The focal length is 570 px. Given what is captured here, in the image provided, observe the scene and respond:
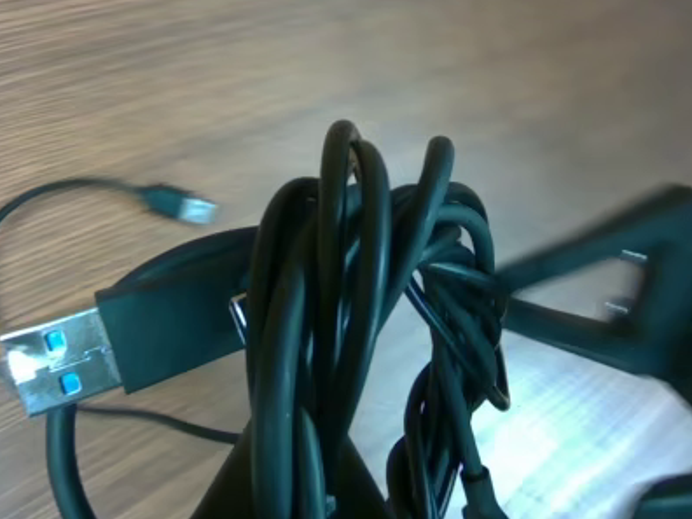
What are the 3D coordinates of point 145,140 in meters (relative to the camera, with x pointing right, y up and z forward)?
(-0.095, 0.056, 0.259)

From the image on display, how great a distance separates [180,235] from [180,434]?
91 millimetres

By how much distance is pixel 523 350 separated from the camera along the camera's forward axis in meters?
0.369

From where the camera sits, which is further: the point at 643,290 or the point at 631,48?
the point at 631,48

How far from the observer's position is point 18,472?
0.218 m

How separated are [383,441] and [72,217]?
0.633ft

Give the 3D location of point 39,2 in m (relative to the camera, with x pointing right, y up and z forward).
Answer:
(-0.139, 0.117, 0.241)

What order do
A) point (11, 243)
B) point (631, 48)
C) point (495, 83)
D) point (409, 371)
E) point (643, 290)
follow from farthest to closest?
point (631, 48)
point (495, 83)
point (409, 371)
point (11, 243)
point (643, 290)

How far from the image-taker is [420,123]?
1.139 ft

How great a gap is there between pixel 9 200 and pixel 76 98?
5.5cm

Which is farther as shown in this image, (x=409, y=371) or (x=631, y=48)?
(x=631, y=48)

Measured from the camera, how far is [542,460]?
1.201ft

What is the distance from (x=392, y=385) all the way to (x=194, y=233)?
135 mm

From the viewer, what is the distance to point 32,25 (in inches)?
9.39

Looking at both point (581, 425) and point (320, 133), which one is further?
point (581, 425)

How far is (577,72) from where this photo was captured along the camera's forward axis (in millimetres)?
432

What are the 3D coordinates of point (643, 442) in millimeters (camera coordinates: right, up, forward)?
(208, -129, 419)

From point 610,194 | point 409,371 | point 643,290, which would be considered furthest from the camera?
point 610,194

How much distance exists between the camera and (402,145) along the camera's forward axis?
13.31 inches

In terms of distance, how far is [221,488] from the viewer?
0.067m

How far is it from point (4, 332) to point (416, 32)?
0.285 meters

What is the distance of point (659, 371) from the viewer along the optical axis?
199mm

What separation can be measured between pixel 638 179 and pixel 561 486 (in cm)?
23.9
